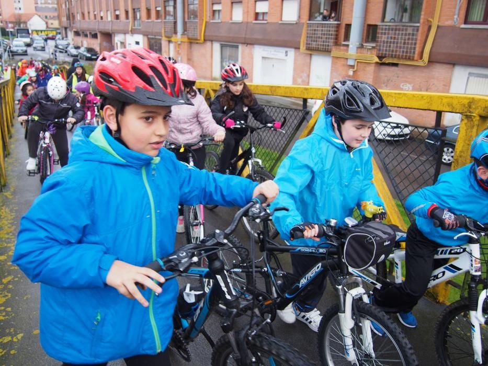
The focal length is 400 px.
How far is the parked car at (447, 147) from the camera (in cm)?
350.2
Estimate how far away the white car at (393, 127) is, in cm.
370.5
